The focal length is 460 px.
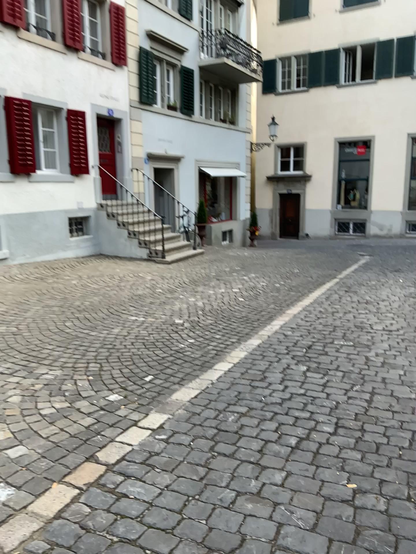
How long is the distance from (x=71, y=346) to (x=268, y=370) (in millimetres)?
1778

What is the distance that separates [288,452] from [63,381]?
1.74 meters

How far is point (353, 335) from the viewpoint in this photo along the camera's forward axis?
4.61m

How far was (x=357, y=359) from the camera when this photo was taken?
391cm

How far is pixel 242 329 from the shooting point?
4918 mm

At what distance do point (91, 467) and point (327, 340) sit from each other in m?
2.82

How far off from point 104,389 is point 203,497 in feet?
4.51

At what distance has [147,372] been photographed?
3.59 m

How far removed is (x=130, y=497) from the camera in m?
2.06

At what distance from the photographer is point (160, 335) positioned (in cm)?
458

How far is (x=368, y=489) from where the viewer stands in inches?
83.0

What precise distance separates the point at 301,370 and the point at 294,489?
1.60 m

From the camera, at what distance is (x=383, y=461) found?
7.68 feet

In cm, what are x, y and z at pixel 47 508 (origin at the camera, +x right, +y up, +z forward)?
(-69, -100, 199)

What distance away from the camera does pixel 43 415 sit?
279cm

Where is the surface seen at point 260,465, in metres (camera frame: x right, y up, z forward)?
(0.26, -0.95, 2.30)

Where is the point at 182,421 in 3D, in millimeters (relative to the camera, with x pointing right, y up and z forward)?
(-162, -884, 2777)
